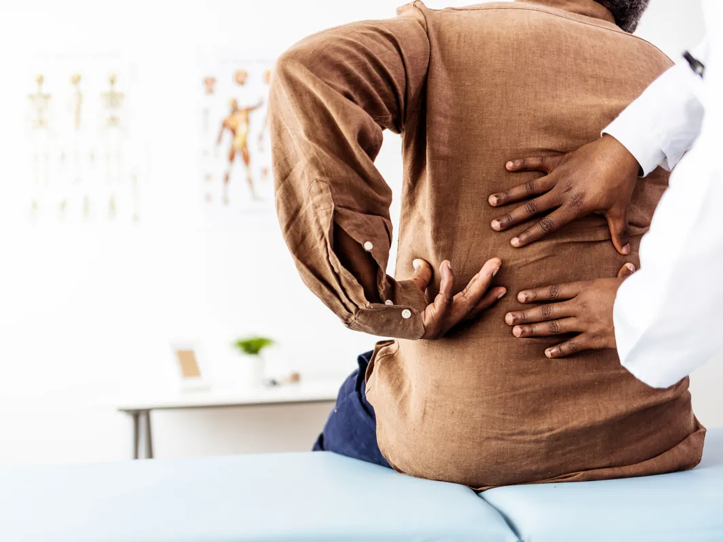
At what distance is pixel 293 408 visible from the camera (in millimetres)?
3116

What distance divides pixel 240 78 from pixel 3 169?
1120mm

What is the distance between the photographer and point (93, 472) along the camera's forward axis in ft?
3.48

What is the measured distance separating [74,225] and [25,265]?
27cm

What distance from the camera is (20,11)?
3075 mm

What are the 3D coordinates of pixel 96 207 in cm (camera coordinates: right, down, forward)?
(-118, -28, 310)

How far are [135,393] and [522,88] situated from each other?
2208 mm

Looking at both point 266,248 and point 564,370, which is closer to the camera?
point 564,370

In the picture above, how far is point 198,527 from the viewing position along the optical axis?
761mm

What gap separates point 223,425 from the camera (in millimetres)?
3083

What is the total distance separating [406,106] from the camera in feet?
3.08

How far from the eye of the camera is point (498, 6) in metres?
1.02

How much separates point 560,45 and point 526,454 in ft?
1.89

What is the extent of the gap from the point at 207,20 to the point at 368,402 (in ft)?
8.11

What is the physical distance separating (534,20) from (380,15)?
7.88 ft

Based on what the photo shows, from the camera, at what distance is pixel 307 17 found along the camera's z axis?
3.19m

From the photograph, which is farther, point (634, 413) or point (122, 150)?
point (122, 150)

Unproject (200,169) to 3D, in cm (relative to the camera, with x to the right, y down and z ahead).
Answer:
(-73, -46, 315)

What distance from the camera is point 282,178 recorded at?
0.85 metres

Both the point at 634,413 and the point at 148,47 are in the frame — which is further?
the point at 148,47

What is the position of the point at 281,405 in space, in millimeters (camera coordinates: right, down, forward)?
(-358, 602, 3097)
